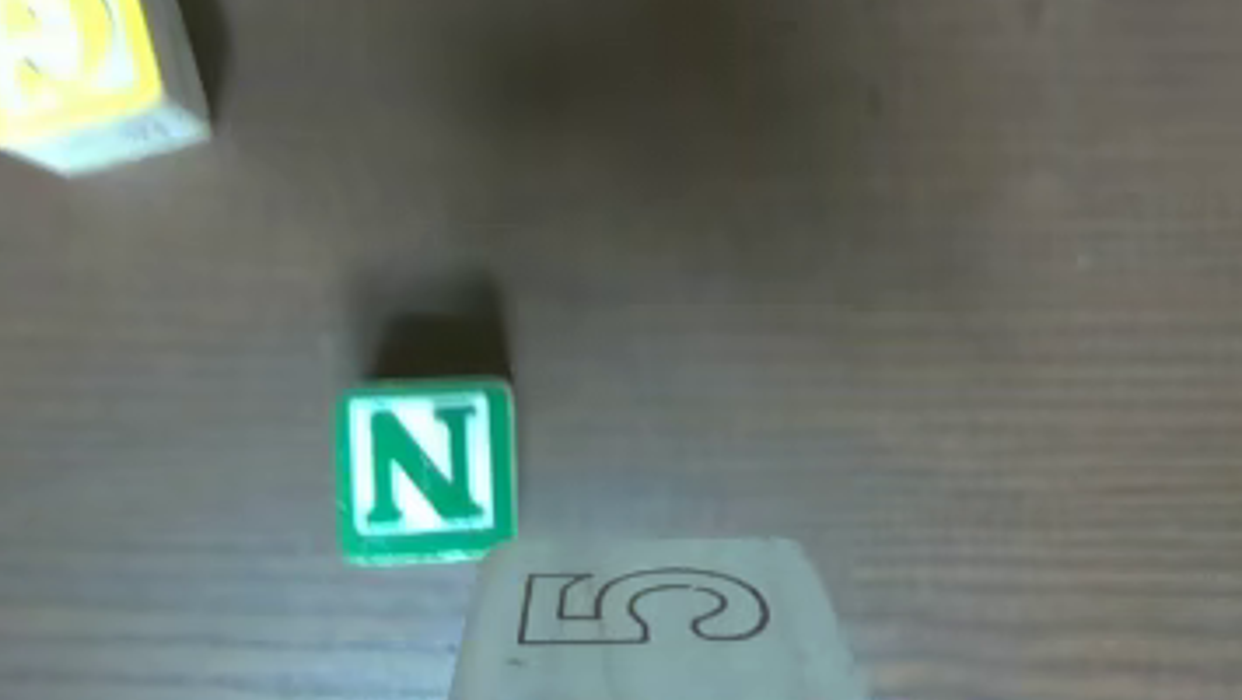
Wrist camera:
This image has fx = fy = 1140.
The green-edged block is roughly 3 cm across.
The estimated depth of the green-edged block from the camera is 19 cm.
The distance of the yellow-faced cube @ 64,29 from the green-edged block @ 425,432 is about 9 cm.
